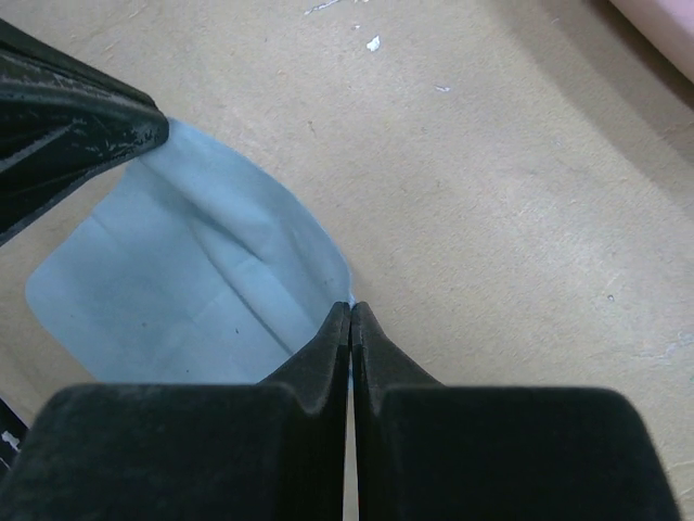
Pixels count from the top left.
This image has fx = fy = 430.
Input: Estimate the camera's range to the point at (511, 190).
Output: Around 0.19 meters.
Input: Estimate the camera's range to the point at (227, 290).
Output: Around 0.19 meters.
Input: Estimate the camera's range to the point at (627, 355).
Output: Around 0.18 meters.
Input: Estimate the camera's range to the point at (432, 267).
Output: Around 0.19 meters.
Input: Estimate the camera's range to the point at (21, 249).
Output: Around 0.19 meters.
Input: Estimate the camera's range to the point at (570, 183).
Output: Around 0.19 meters.
